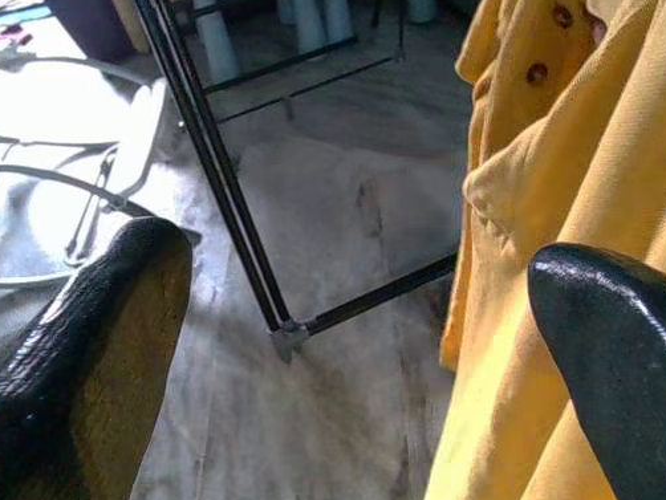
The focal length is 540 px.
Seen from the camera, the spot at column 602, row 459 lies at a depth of 82 millimeters.
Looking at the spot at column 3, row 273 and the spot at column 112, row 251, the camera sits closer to the spot at column 112, row 251.
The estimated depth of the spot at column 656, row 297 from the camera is 73 millimeters.
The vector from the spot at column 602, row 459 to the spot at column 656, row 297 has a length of 26 millimeters.
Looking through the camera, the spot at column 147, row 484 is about 788 millimeters away.
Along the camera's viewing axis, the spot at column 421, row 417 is 814 millimeters out.
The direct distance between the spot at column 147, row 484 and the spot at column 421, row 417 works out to 409 millimeters.
